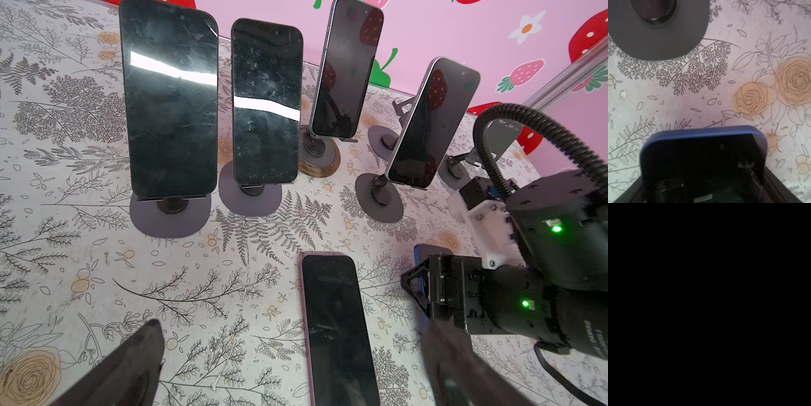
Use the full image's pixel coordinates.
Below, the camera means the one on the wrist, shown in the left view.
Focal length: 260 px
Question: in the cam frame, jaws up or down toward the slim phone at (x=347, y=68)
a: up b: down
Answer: a

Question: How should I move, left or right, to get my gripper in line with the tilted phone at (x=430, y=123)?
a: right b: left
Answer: a

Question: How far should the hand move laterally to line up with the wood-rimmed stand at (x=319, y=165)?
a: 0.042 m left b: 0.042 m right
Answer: b

